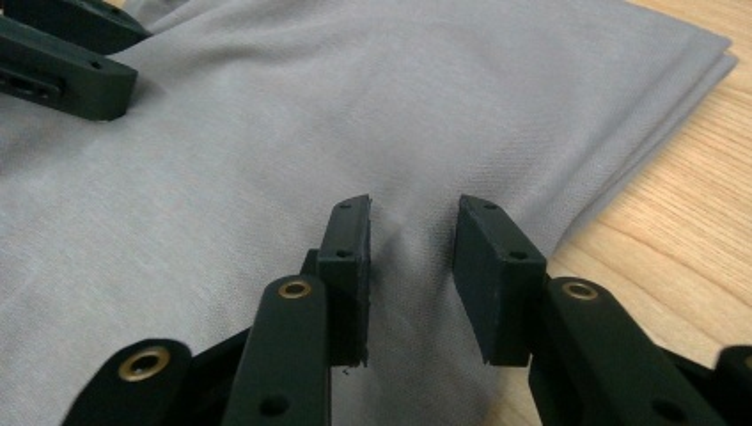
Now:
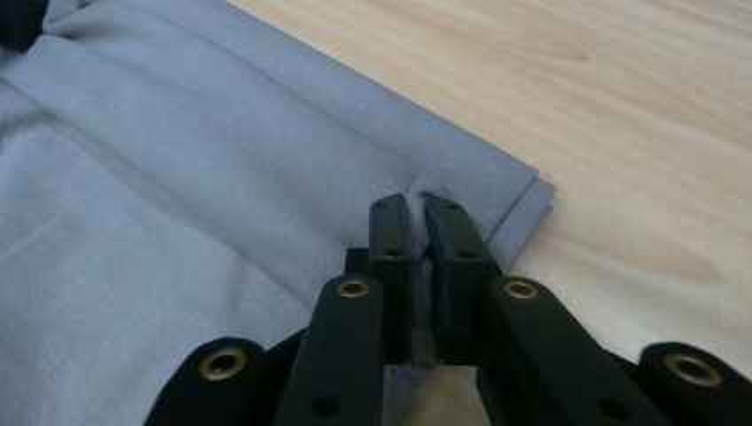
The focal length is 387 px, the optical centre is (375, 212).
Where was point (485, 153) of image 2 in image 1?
[677, 30]
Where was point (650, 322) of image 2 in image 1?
out of view
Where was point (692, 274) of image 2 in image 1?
out of view
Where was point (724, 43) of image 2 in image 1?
out of view
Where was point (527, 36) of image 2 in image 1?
out of view
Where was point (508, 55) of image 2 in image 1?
out of view
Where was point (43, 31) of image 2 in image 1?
out of view
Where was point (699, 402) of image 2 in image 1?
on the gripper
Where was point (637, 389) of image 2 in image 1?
on the gripper
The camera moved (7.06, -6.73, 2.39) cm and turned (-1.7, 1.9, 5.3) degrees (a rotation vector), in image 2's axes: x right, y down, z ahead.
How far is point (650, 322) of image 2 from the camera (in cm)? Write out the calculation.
In image 1: out of view, so can't triangulate
Depth by eye ≈ 10.8 cm
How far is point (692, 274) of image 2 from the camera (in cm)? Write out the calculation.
In image 1: out of view, so can't triangulate
Depth by eye ≈ 11.3 cm
